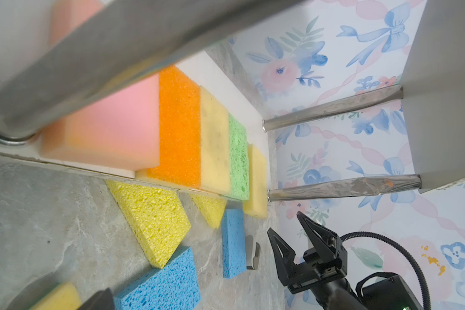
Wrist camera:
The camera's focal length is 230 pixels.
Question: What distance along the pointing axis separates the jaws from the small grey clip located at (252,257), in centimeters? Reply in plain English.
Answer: Only counting the approach direction, the small grey clip located at (252,257) is forward of the fingertip plane by 29.3 centimeters.

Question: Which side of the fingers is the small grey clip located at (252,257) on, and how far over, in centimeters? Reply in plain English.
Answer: Measured left/right from the fingertips, the small grey clip located at (252,257) sits 6.6 centimeters right.

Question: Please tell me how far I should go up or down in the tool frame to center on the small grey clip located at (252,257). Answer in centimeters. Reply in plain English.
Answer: The up/down move of the end effector in its own frame that lines it up with the small grey clip located at (252,257) is 28.7 centimeters down.

